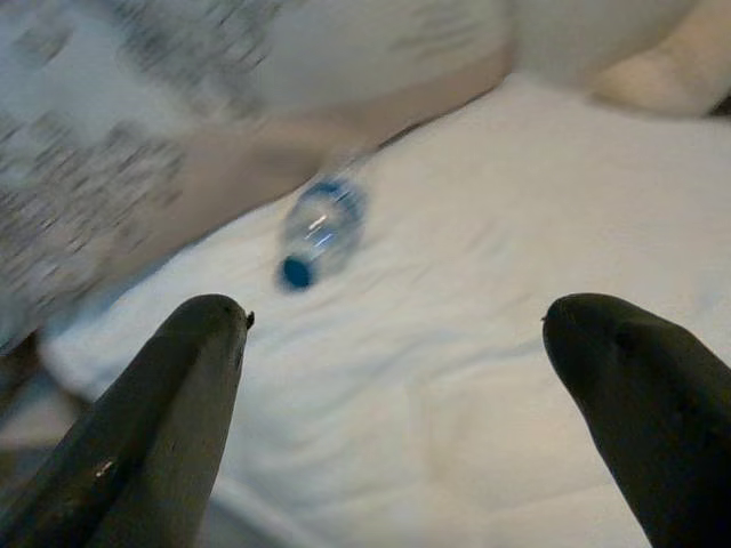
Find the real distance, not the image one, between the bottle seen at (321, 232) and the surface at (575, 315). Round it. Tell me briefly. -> Close to 0.34 m.
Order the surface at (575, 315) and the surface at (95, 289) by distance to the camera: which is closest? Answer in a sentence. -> That would be the surface at (575, 315).
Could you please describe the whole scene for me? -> Two dark gripper fingers reach in from the lower left and lower right over a rumpled white sheet or cloth. A clear plastic bottle with a blue cap lies on it, next to a grey and beige patterned fabric that looks like a cushion or pillow. The picture is rather blurry, and a pale, rounded shape is partly visible at the top right.
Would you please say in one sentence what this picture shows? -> A blurry view between two dark gripper fingers shows a clear plastic bottle with a blue cap lying on a white cloth surface beside patterned fabric.
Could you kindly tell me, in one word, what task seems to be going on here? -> Grasping
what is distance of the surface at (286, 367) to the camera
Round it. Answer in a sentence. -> That's 0.34 m.
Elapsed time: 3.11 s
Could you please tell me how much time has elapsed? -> The elapsed time is 3.11 s.
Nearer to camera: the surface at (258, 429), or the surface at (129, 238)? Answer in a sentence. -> The surface at (258, 429) is nearer the lens.
